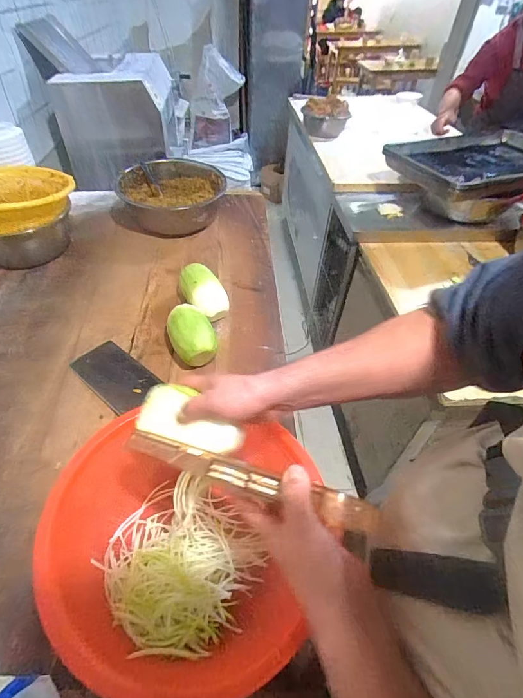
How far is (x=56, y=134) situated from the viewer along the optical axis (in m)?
1.569

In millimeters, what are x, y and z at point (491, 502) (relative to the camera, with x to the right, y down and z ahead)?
(170, 114, 289)

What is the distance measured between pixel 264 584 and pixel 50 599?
25.0 cm

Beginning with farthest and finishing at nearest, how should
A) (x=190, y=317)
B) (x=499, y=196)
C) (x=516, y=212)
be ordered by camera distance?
1. (x=516, y=212)
2. (x=499, y=196)
3. (x=190, y=317)

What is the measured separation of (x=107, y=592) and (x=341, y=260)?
60.59 inches

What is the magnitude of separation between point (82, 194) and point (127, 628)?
132.4 cm

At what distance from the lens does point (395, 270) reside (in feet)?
3.938

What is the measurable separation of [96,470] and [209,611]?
0.747 feet

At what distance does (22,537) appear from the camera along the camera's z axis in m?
0.478

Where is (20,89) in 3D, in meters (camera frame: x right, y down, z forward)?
(-0.951, -1.023, 1.357)

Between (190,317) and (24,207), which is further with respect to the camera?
(24,207)

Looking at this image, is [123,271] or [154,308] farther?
[123,271]

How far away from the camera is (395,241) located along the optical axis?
1278 millimetres

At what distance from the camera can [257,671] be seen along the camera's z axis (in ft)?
1.091

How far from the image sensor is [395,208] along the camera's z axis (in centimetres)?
132.9

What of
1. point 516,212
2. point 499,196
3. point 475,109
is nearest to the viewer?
point 499,196

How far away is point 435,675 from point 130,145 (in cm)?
210.6

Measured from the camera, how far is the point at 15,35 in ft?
4.476

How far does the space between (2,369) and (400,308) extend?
3.591 ft

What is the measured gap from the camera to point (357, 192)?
1.439 meters

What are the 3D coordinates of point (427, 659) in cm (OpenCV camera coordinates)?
(12.5, 23.5, 29.2)

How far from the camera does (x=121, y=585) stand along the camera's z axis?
442mm

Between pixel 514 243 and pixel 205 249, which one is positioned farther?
pixel 514 243
